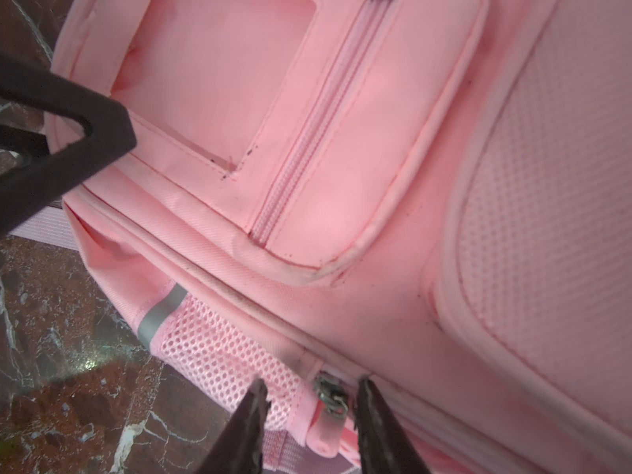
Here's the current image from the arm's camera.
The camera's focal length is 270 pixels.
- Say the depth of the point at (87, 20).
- 11.7 cm or so.
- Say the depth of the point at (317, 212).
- 9.8 cm or so.
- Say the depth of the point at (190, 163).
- 10.8 cm or so.
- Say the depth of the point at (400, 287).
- 9.6 cm or so.
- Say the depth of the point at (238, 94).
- 11.5 cm or so.
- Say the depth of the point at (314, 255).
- 9.8 cm or so.
